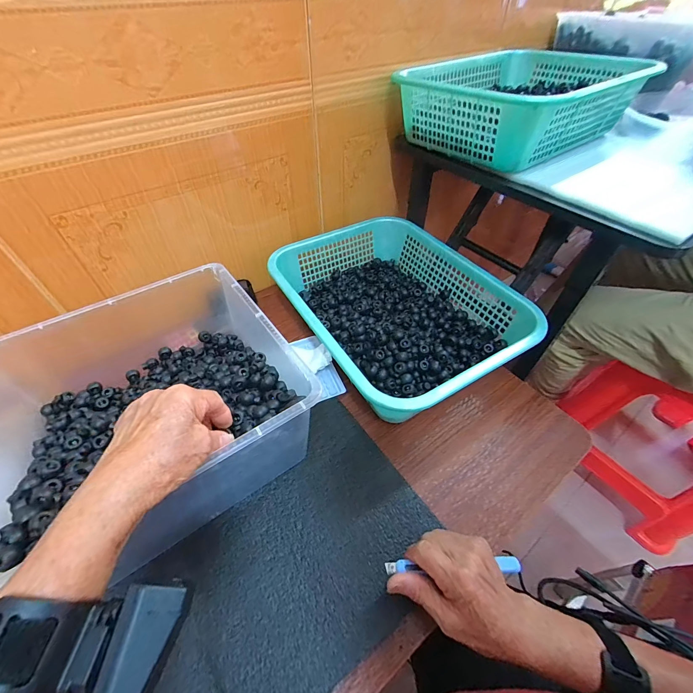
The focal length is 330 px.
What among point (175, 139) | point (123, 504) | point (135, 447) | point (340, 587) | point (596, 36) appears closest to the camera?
point (123, 504)

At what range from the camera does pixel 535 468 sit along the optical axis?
0.426 meters

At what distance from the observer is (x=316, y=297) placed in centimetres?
60.8

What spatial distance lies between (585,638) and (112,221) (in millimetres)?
691

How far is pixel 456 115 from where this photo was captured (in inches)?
18.99

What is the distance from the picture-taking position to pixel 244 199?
0.534 metres

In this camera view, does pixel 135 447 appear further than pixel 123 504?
Yes

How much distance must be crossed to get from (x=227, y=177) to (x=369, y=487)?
0.487 metres

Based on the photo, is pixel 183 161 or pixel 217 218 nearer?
pixel 183 161

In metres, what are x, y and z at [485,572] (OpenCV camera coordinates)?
(0.124, 0.203, 0.292)

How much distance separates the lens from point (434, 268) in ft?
1.985

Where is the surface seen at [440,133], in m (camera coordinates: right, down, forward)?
(0.150, -0.342, 0.522)

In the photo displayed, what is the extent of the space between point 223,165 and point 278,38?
0.175 meters

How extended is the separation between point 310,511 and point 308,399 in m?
0.155

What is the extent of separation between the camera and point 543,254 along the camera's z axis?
1.879ft

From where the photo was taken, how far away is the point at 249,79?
17.24 inches

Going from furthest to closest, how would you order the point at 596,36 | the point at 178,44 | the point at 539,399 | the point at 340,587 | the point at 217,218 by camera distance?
the point at 596,36, the point at 217,218, the point at 539,399, the point at 178,44, the point at 340,587

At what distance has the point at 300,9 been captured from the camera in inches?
16.77

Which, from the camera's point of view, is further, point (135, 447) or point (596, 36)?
point (596, 36)

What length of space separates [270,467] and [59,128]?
44.3 cm

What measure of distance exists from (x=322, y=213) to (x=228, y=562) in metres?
0.577

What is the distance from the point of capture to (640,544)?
2.663 feet

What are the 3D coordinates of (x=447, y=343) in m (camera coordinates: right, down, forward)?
(0.159, -0.004, 0.515)
